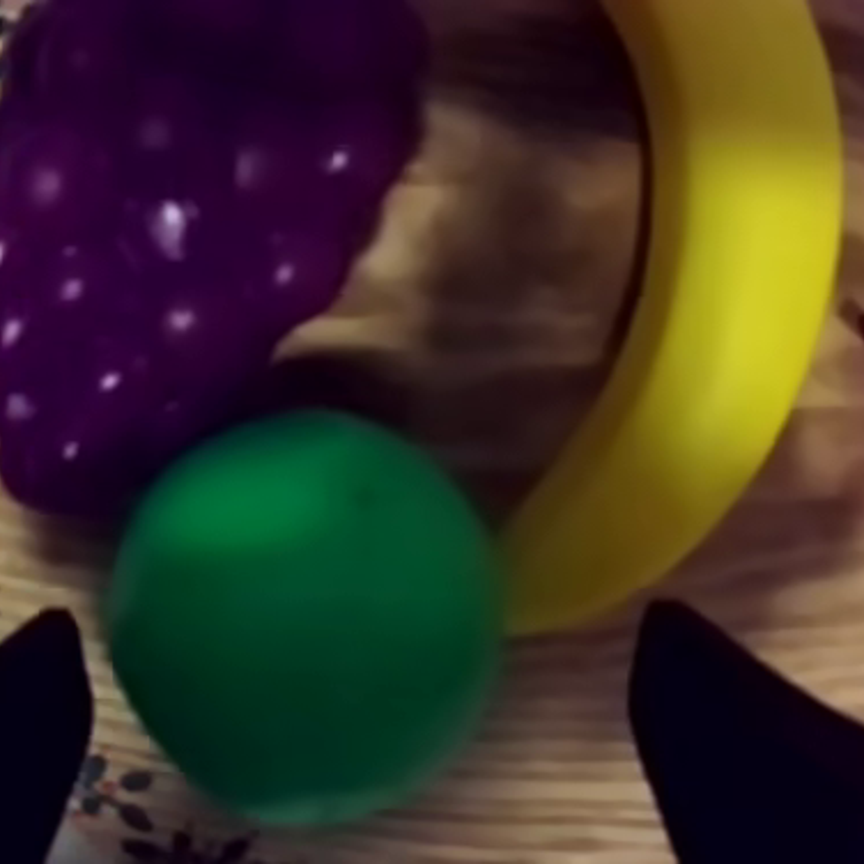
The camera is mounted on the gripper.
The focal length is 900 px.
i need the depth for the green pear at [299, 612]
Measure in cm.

~11 centimeters

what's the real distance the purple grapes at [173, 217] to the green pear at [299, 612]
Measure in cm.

~5 centimeters

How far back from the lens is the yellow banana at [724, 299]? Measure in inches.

~5 inches

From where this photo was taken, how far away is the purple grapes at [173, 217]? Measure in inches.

~4 inches

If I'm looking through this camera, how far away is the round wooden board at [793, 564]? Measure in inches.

~7 inches

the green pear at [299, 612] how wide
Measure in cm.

~6 centimeters

